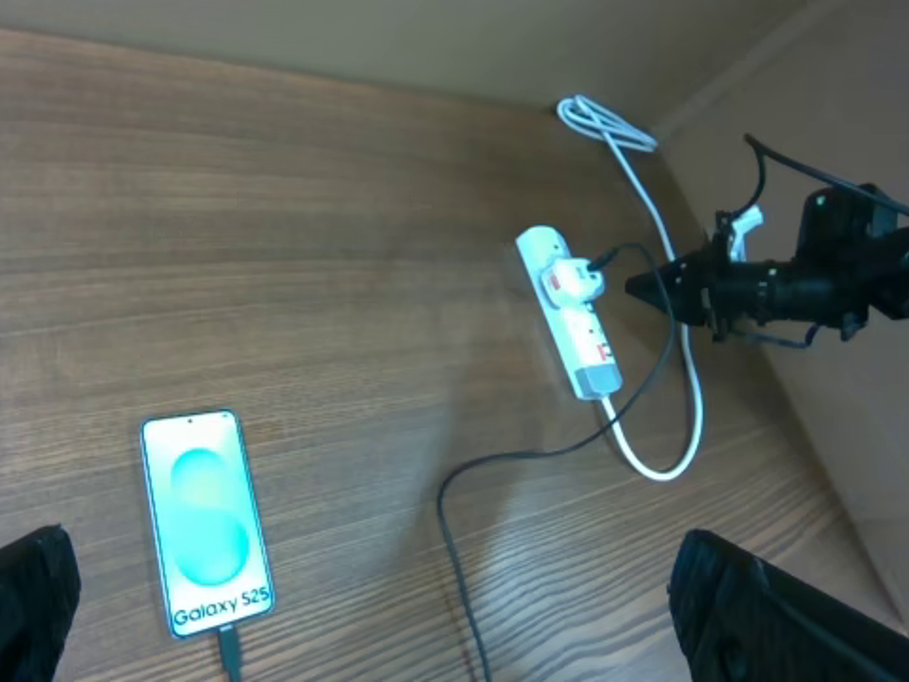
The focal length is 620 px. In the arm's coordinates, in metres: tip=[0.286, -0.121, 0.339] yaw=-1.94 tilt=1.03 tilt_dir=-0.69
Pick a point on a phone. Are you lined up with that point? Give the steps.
Phone: at (216, 578)
Going straight down, the gripper lands at: (115, 638)
Gap right in the image ≈ 0.056 m
Gap up in the image ≈ 0.039 m
Image right, in the arm's axes = (cos(yaw), sin(yaw)) = (cos(-1.94), sin(-1.94)) = (-0.361, -0.933)
Image up, in the arm's axes = (-sin(yaw), cos(yaw)) = (0.933, -0.361)
Move = gap right × image right + gap up × image up = 0.056 × (-0.361, -0.933) + 0.039 × (0.933, -0.361) = (0.016, -0.066) m
Target = tip + move = (0.286, -0.121) + (0.016, -0.066) = (0.302, -0.187) m
Length of the move = √(0.016² + (-0.066)²) = 0.068 m
Lined up (within 0.02 m)? 0.068 ≥ 0.02, so no
